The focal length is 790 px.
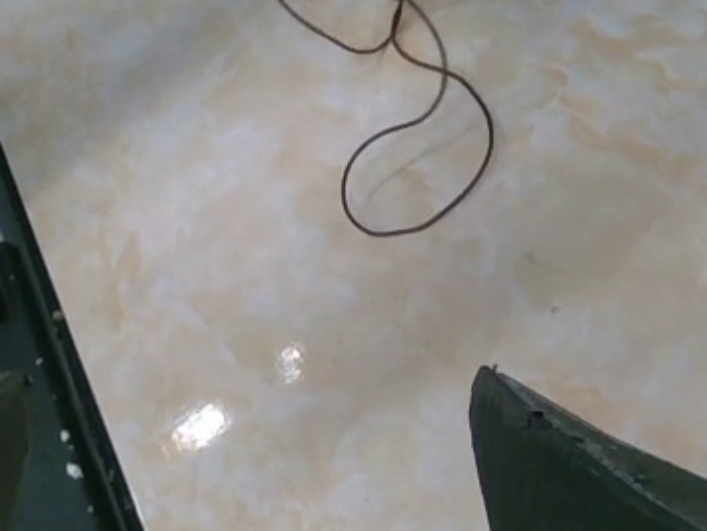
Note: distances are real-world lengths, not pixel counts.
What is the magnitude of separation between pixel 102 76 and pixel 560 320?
28.8 cm

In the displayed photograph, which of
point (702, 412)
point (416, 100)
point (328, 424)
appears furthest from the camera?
point (416, 100)

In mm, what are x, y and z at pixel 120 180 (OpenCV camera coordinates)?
(-122, -44, 401)

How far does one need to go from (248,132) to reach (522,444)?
282 millimetres

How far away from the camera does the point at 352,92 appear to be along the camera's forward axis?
1.196 feet

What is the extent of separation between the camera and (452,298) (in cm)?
31.3

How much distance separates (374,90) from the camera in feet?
1.183

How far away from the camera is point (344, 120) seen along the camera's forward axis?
36.1 centimetres

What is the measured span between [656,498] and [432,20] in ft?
0.996

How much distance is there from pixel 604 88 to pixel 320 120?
4.83 inches

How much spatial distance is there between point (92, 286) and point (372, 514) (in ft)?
0.606

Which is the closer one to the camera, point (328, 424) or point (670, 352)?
point (670, 352)

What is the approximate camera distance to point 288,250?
0.348m

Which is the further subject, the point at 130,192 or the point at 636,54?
the point at 130,192

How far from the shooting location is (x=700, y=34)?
0.314 m

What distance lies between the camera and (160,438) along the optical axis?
0.339 meters

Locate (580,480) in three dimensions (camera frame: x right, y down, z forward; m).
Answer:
(0.029, 0.027, 0.103)

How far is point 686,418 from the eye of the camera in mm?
269

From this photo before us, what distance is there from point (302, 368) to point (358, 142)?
4.11 inches

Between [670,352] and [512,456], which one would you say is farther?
[670,352]

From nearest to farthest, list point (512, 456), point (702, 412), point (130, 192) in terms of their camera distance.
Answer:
1. point (512, 456)
2. point (702, 412)
3. point (130, 192)

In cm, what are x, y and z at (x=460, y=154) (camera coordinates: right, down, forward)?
(4.4, -4.6, 33.4)

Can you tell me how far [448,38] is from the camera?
356 millimetres
